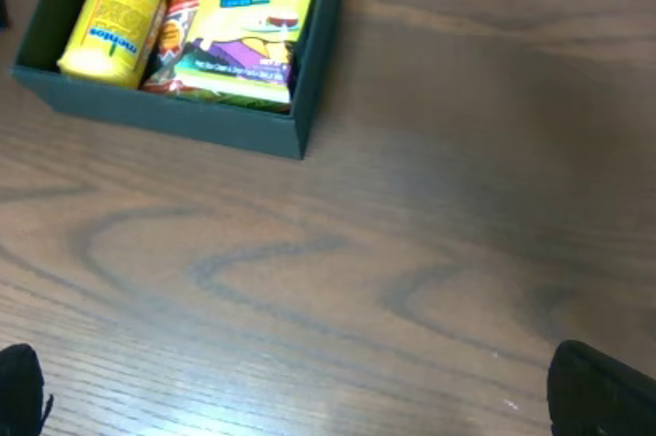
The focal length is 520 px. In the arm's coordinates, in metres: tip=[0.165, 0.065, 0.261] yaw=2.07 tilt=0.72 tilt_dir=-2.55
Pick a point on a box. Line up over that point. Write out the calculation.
Box: at (244, 129)
Spot straight below the gripper: (320, 357)
Error right in the image ≈ -0.049 m
Error up in the image ≈ 0.149 m
Image right, in the arm's axes = (cos(yaw), sin(yaw)) = (cos(2.07), sin(2.07)) = (-0.479, 0.878)
Image up, in the arm's axes = (-sin(yaw), cos(yaw)) = (-0.878, -0.479)
Move = error right * image right + error up * image up = -0.049 * (-0.479, 0.878) + 0.149 * (-0.878, -0.479) = (-0.107, -0.114) m
Goal = tip + move = (0.165, 0.065) + (-0.107, -0.114) = (0.058, -0.049) m
Distance to move = sqrt((-0.107)^2 + (-0.114)^2) = 0.156 m
Lined up before the move (within 0.02 m)? 0.156 >= 0.02, so no
